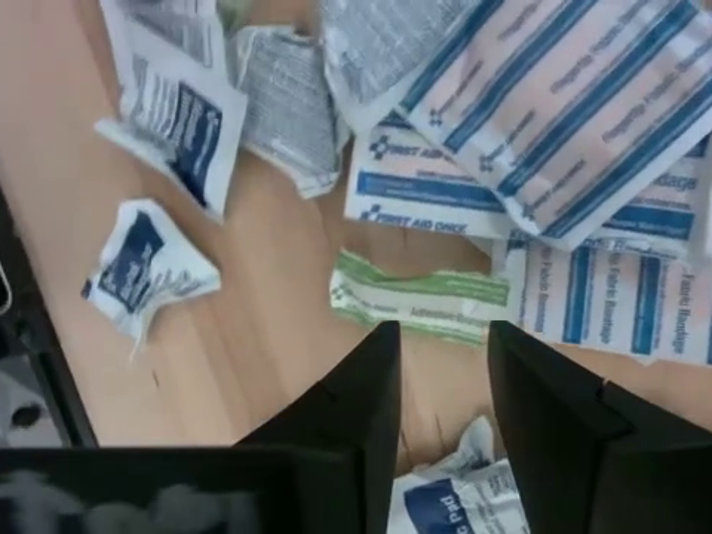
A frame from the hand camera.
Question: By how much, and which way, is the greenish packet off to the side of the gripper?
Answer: Left: 0.4 inches

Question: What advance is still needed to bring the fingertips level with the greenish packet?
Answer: 1.1 inches

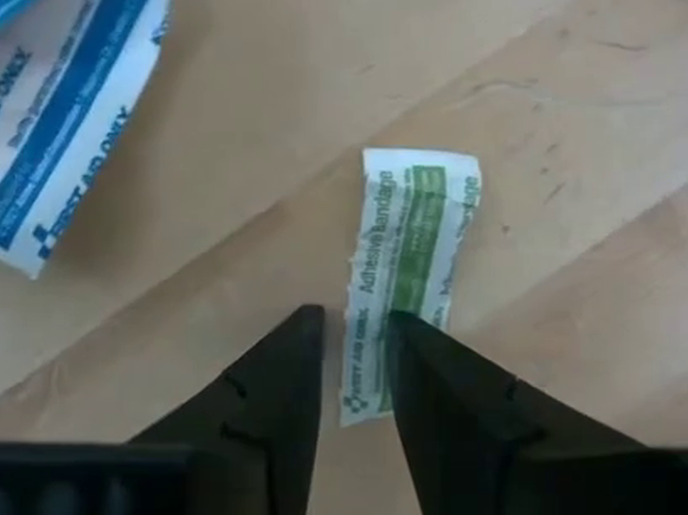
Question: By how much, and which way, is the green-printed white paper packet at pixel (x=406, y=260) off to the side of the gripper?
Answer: Right: 0.4 inches

